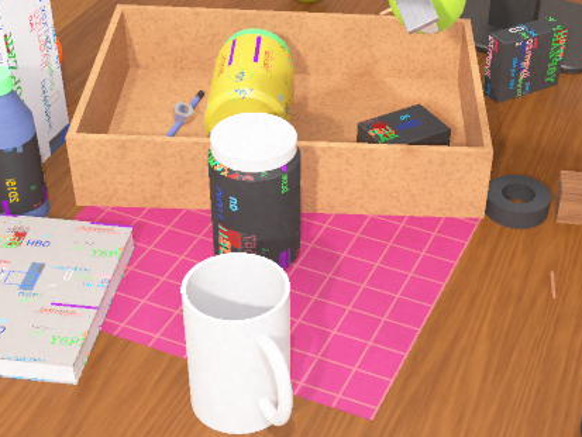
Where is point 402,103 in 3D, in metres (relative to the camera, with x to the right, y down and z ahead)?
(0.121, -0.125, 1.150)

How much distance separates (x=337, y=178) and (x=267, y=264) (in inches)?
8.80

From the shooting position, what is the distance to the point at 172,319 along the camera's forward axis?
0.88 metres

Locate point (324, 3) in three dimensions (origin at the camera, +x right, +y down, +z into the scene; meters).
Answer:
(0.043, -0.269, 1.345)

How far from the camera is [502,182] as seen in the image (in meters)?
1.01

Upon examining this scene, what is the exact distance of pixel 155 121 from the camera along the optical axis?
1118 mm

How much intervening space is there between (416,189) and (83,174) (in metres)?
0.30

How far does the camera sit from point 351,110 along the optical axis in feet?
3.73

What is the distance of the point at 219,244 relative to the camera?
0.92 metres

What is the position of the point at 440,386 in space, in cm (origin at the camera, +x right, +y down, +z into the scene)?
(11.6, 13.2, 82.0)

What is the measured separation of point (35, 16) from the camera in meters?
1.00

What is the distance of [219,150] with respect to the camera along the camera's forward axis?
861 millimetres

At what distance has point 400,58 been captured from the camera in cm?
117.9

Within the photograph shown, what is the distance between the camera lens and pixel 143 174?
98.2 centimetres
